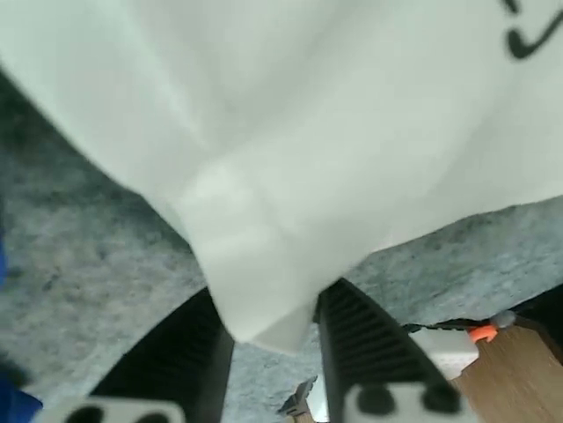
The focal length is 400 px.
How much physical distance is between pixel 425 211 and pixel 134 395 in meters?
0.095

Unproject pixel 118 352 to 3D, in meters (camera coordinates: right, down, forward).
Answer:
(-0.058, 0.051, 0.144)

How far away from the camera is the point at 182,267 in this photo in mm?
115

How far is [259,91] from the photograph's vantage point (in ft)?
0.267

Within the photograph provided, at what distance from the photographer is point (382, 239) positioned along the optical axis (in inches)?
4.90

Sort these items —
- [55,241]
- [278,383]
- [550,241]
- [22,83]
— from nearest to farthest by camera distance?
1. [22,83]
2. [55,241]
3. [550,241]
4. [278,383]

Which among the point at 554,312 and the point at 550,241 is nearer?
the point at 550,241

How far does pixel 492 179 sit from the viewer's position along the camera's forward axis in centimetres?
12.3

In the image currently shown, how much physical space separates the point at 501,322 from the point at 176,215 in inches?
8.79

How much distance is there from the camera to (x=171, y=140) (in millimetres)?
83

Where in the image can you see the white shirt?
(265,299)

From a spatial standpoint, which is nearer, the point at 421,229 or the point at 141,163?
the point at 141,163

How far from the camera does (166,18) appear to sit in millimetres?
65

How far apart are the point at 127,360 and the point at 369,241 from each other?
7.2 centimetres

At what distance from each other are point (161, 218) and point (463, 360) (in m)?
0.213

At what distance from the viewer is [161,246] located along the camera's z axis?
0.346 feet

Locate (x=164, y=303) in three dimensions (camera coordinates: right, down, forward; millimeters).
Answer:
(-37, 29, 127)

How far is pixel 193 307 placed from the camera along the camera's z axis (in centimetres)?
10.7
